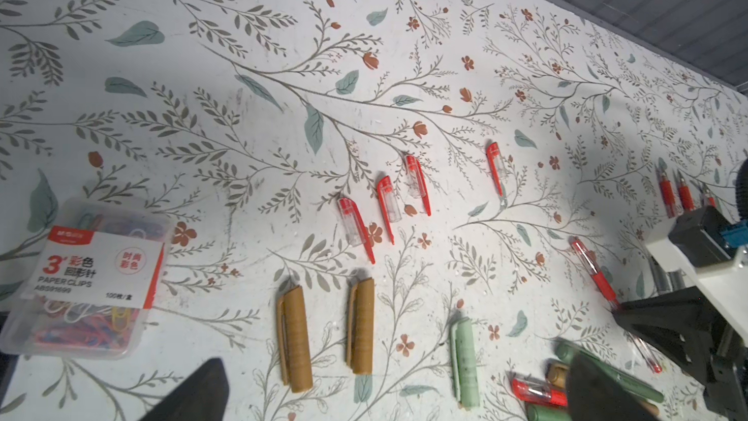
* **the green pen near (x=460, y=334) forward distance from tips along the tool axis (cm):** 12.2
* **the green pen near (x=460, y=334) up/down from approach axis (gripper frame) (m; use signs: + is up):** -0.129
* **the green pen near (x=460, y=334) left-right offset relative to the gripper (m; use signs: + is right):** 0.051
